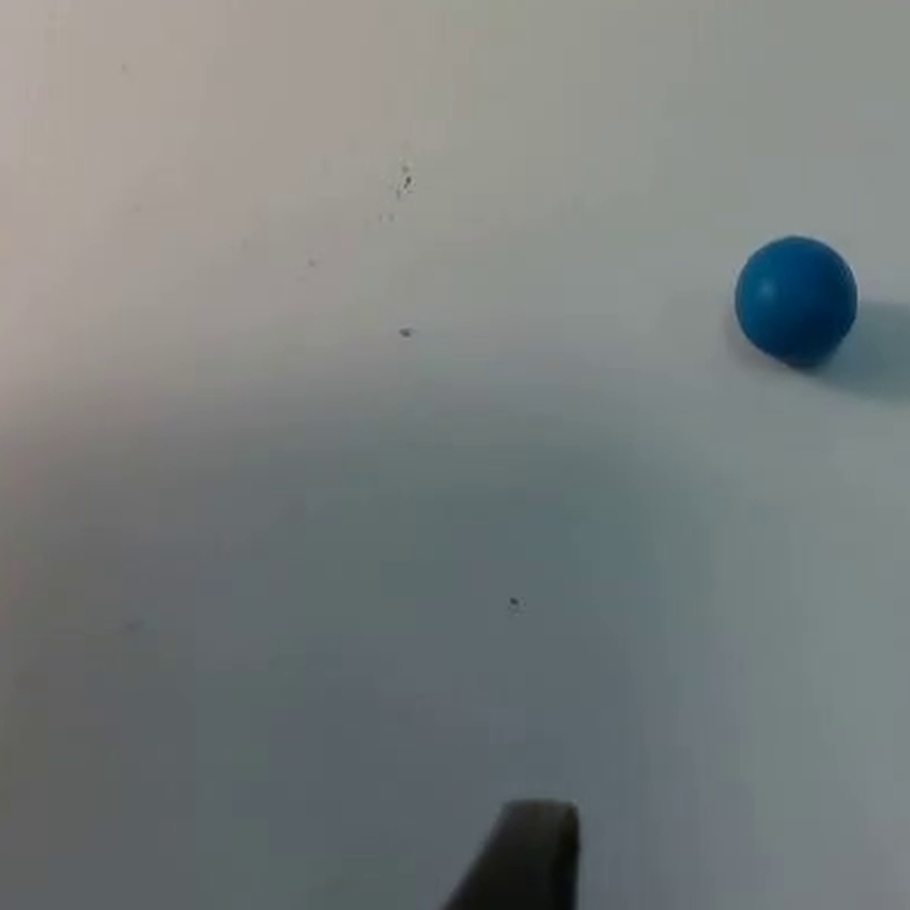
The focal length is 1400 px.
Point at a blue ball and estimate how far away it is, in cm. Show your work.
Location: (798, 286)
Edge pixels: (742, 271), (851, 326)
Apparent size = sqrt((851 - 742)**2 + (326 - 271)**2) = 122 px
Actual size ~ 4.1 cm
Distance = focal length * actual size / apparent size = 1400 * 4.1 / 122 = 47.0 cm
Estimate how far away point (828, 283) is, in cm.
46.0
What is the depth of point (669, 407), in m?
0.477
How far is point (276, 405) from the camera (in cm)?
47.7
